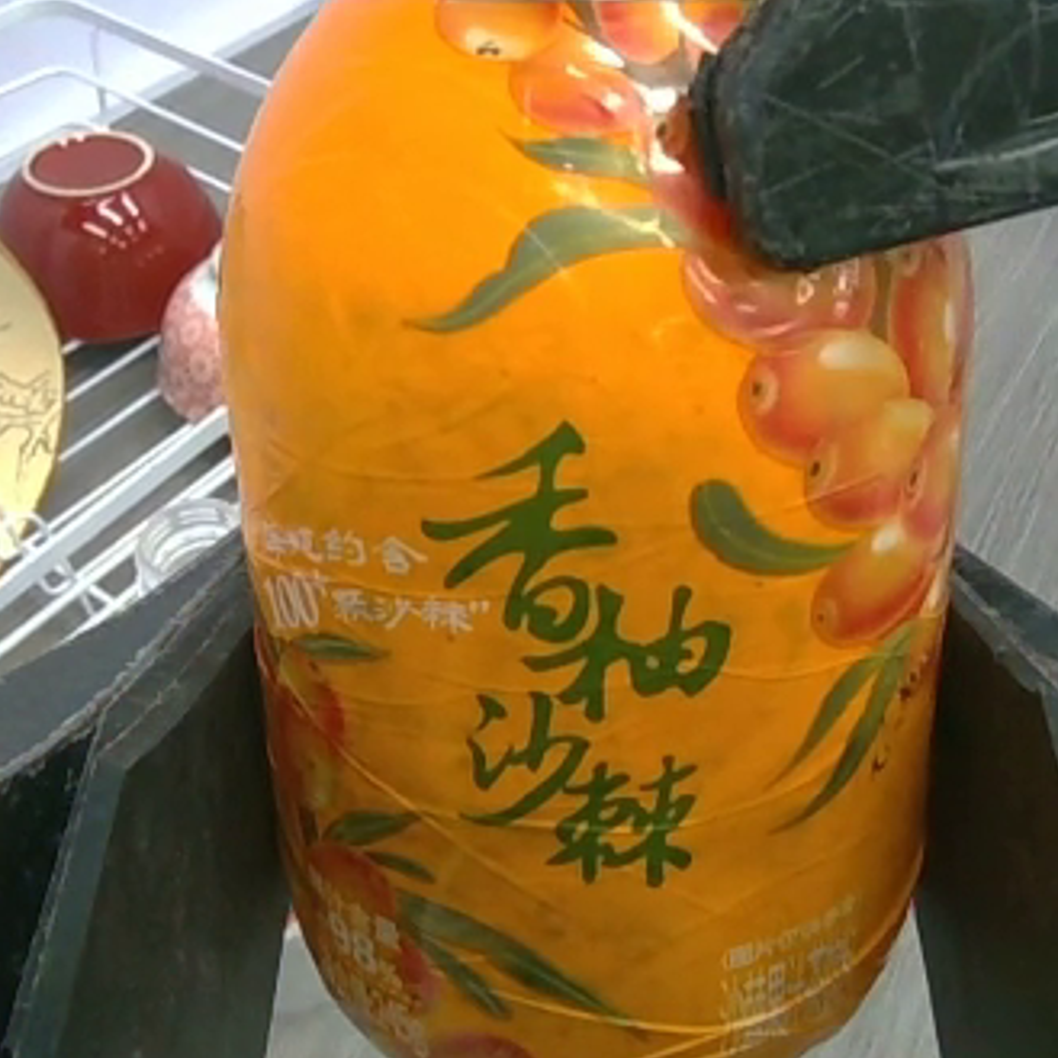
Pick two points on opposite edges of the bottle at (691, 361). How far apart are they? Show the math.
Physical size ≈ 5.5 cm
Opposite edges: (226, 361), (966, 361)
Size in the image = 966 − 226 = 740 px
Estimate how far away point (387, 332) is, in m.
0.083
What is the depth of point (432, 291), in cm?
8.1
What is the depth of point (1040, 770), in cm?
8.6
